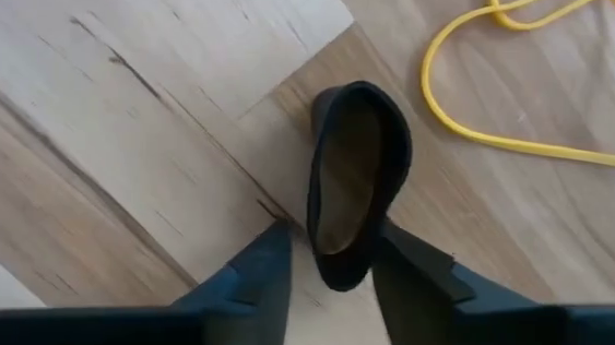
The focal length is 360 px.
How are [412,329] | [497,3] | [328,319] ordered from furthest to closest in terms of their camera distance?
[328,319] > [497,3] > [412,329]

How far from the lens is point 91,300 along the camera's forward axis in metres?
0.113

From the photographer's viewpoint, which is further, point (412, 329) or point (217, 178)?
point (217, 178)

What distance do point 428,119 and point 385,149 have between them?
0.057 ft

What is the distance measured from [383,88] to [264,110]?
3.4cm

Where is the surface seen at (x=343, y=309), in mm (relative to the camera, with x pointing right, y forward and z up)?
(12, 116, -45)

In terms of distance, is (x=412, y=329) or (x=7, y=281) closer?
(x=412, y=329)

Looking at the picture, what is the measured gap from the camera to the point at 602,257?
0.376ft

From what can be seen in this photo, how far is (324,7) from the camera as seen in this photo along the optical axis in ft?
0.311

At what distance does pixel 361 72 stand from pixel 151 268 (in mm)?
87

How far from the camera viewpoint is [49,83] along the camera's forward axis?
9.7cm

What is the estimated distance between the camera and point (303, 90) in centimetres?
10.0

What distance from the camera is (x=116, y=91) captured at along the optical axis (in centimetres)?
9.8

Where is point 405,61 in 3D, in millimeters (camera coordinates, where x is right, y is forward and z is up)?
(27, 99, 31)

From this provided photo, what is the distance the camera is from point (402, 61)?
99 mm

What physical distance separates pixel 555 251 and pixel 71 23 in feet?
0.520

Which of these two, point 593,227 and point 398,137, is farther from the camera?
point 593,227

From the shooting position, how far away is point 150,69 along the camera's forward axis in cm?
9.7

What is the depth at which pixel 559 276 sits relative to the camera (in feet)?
0.380

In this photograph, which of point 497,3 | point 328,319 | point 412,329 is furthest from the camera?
point 328,319

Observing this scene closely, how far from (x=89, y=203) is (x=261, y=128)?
0.188 feet

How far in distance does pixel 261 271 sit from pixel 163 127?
5.6 centimetres

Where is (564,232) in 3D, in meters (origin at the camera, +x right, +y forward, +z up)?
(0.081, 0.112, -0.019)
